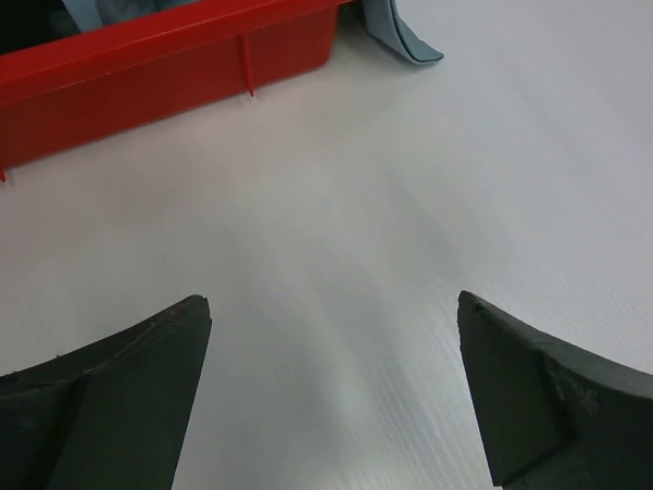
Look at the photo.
the surface at (452, 89) distance from viewpoint ... 0.280 m
sensor-to-surface at (150, 417) distance ... 0.102 m
the surface at (630, 400) distance from lens ... 0.061 m
estimated depth of the surface at (32, 229) ... 0.229 m
closest between the surface at (488, 41) and the surface at (589, 405) ... The surface at (589, 405)
estimated 3D distance, the surface at (32, 229) to the surface at (452, 89) ... 0.266 m
the surface at (589, 405)–the surface at (630, 400) distance ... 0.011 m
distance between the surface at (468, 353) and the surface at (150, 417) ... 0.094 m
